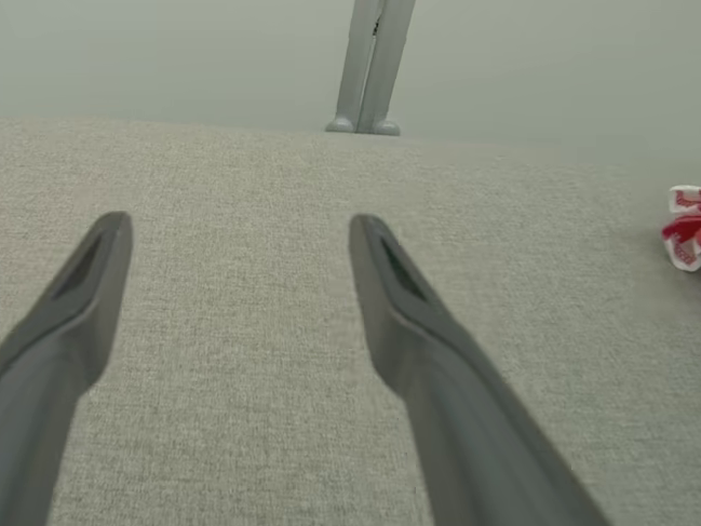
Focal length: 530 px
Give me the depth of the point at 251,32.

63.6 centimetres

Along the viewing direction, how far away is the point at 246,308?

24.4 centimetres

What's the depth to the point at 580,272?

31.3 centimetres

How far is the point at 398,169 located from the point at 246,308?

18.0 centimetres

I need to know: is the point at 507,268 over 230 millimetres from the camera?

yep

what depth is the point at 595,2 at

70.4 centimetres

